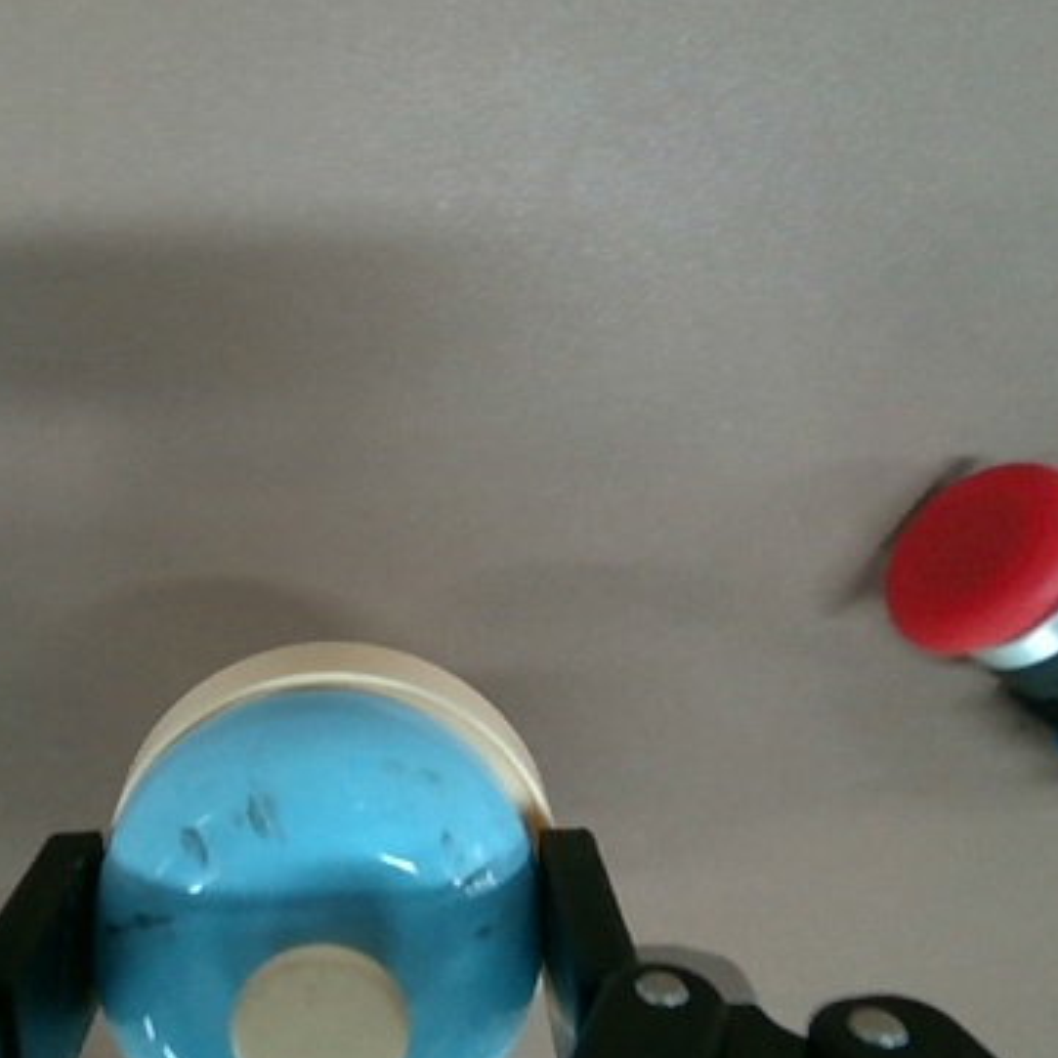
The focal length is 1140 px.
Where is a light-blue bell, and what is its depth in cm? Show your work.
Location: (317, 918)
Edge pixels: (96, 894), (539, 910)
Size in the image = sqrt((539 - 96)^2 + (910 - 894)^2) = 443 px
Real size: about 5.5 cm
Distance = focal length * real size / size in the image = 1140 * 5.5 / 443 = 14.2 cm
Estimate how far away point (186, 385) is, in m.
0.202
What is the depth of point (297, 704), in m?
0.144
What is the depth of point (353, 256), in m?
0.198
